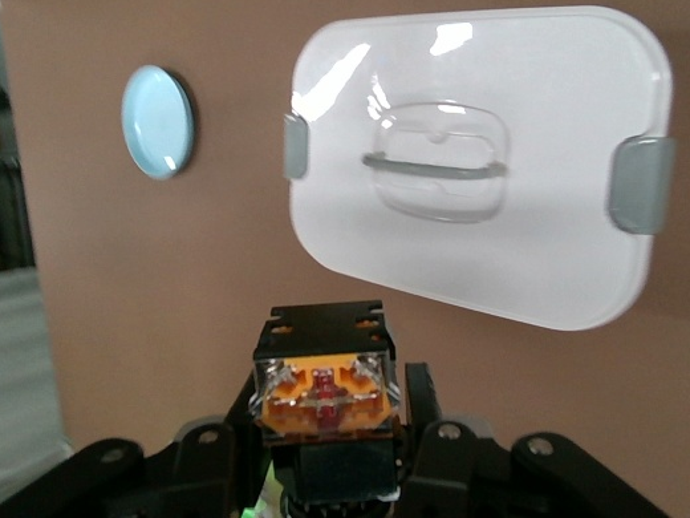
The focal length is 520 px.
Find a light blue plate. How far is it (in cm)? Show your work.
Location: (157, 120)
Edge pixels: (158, 68), (158, 178)
Size in the image = 178 − 68 = 110 px
Actual size ≈ 18.8 cm
Depth = focal length × actual size ÷ size in the image = 520 × 18.8 ÷ 110 = 88.9 cm
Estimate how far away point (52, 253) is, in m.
1.198
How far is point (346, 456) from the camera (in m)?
0.121
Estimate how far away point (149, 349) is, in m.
1.008
